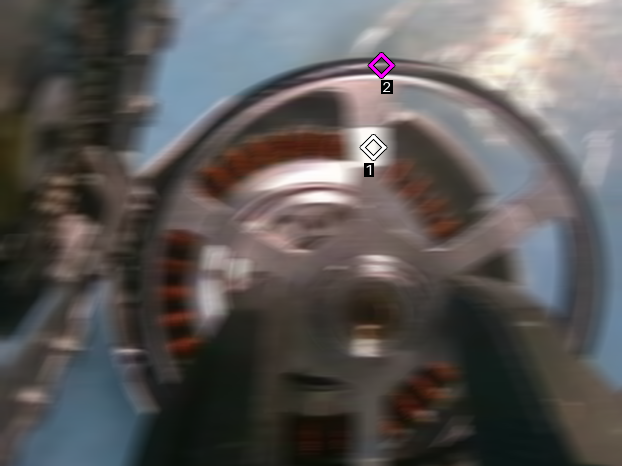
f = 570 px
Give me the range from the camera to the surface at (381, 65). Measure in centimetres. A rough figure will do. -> 10 cm
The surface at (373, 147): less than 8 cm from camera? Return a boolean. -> false
